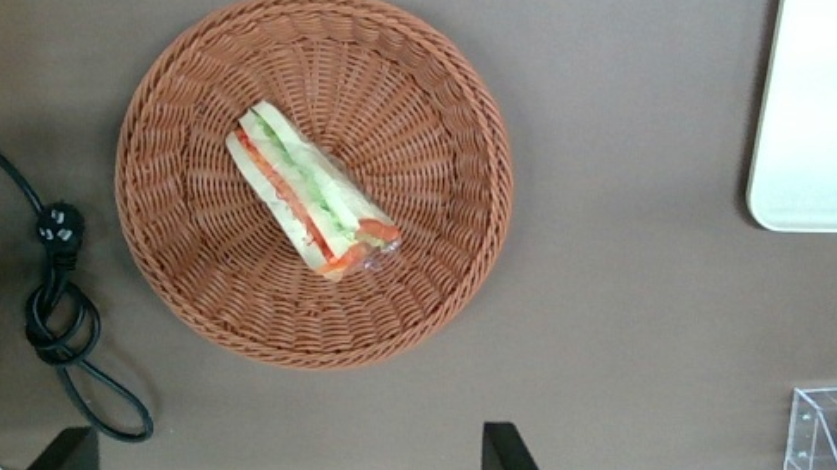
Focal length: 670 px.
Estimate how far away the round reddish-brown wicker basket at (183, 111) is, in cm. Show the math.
True size ≈ 29.4 cm
Opposite edges: (120, 223), (507, 137)
Apparent size = √((507 − 120)² + (223 − 137)²) = 396 px
Depth = focal length × true size ÷ apparent size = 670 × 29.4 ÷ 396 = 49.7 cm
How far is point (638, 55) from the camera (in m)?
0.537
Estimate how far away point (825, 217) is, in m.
0.572
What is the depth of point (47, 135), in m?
0.536
